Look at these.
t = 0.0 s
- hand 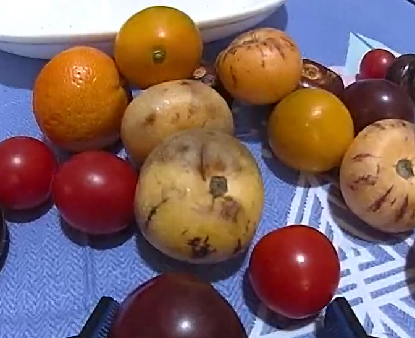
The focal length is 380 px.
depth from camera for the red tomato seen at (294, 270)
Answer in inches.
Around 4 inches.

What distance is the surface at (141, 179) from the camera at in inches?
Around 5 inches.

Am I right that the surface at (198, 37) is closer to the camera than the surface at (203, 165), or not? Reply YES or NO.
NO.

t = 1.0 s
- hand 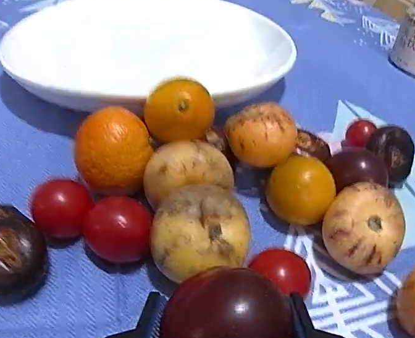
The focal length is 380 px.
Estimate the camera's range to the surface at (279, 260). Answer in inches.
Around 6 inches.

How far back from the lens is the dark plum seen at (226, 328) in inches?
Around 4 inches.

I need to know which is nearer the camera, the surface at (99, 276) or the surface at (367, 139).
The surface at (99, 276).

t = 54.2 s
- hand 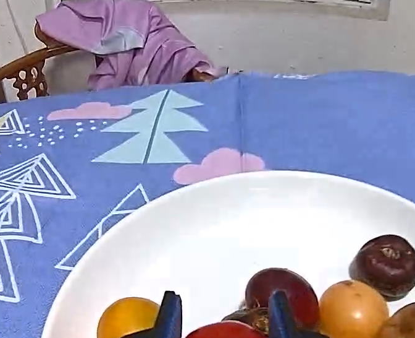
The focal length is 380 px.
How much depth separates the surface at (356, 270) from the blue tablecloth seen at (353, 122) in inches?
Around 7 inches.

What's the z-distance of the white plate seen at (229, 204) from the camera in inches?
Around 10 inches.

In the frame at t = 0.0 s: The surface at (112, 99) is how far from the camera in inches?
Around 6 inches.

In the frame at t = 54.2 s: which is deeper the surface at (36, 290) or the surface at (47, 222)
The surface at (47, 222).

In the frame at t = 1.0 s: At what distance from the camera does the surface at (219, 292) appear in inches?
Around 4 inches.

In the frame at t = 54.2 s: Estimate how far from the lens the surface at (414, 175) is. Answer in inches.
Around 12 inches.

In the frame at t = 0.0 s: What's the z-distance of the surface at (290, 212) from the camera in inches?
Around 6 inches.

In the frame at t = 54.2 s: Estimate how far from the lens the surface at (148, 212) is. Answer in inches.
Around 9 inches.

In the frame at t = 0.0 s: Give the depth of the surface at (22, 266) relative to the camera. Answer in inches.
Around 5 inches.

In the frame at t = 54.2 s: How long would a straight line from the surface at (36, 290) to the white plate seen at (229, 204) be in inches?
Around 6 inches.

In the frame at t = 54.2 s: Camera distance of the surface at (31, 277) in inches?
Around 9 inches.

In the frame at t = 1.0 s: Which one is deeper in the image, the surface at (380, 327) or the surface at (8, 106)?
The surface at (8, 106).

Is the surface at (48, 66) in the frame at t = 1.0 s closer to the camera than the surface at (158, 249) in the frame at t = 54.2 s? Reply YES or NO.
NO.

